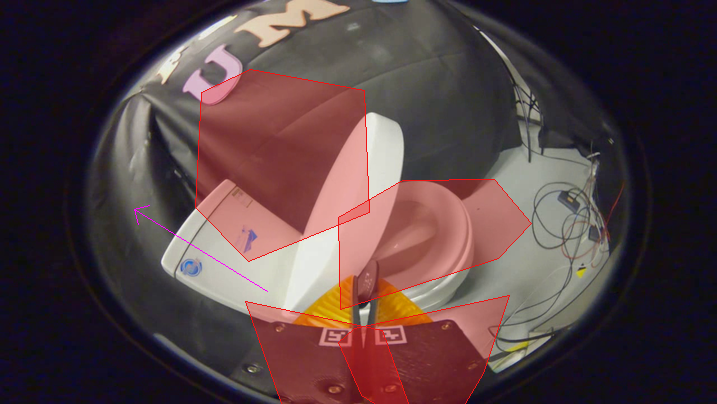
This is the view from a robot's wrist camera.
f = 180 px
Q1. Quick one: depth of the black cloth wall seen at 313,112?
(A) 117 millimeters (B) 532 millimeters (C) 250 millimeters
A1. (B) 532 millimeters

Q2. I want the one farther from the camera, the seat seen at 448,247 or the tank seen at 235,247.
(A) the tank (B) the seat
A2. (A) the tank

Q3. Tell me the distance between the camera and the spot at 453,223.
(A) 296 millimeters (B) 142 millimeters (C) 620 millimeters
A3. (A) 296 millimeters

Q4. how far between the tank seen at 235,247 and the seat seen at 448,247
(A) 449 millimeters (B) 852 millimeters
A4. (A) 449 millimeters

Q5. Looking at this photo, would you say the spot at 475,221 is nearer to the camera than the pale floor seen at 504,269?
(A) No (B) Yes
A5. (A) No

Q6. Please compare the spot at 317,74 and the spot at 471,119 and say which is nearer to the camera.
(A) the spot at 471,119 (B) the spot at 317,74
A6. (B) the spot at 317,74

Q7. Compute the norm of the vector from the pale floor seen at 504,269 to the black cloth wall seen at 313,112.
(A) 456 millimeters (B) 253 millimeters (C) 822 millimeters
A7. (C) 822 millimeters

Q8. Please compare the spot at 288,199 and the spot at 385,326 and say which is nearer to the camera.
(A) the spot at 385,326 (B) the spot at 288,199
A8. (A) the spot at 385,326

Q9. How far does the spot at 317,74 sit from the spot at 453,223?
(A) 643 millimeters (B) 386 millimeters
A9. (A) 643 millimeters

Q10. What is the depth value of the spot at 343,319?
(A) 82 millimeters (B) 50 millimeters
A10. (A) 82 millimeters

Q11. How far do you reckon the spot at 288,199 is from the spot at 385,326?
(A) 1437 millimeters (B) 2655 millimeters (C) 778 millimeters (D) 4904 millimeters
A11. (C) 778 millimeters

